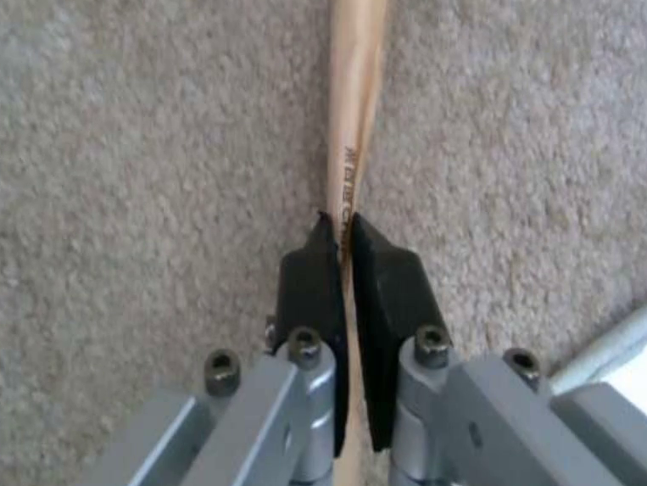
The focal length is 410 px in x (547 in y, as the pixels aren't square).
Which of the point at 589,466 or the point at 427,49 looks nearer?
the point at 589,466

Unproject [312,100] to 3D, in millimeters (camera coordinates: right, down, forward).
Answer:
(-4, -36, 139)

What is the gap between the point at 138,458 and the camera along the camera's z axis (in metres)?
0.067

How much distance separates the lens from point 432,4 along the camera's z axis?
15.6 cm

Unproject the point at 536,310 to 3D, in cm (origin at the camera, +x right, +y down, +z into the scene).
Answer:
(8.5, 2.0, 16.8)

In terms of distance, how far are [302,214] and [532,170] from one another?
98mm

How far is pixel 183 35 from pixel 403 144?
7.9cm

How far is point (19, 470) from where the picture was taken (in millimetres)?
108

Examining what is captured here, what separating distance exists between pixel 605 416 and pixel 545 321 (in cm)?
10.5

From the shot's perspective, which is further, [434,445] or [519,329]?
[519,329]

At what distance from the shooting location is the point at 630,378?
0.173m

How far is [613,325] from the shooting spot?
180 mm

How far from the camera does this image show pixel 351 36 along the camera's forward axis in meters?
0.133

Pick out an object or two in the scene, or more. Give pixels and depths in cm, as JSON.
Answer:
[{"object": "carpet", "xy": [86, 152], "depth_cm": 11.6}, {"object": "wooden stick", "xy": [356, 94], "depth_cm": 13.3}]

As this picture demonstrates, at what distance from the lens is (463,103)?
15.9cm

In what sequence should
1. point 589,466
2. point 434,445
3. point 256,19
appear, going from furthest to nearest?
point 256,19
point 434,445
point 589,466

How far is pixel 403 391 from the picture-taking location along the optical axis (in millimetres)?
92

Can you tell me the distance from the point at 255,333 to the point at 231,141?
0.047 metres
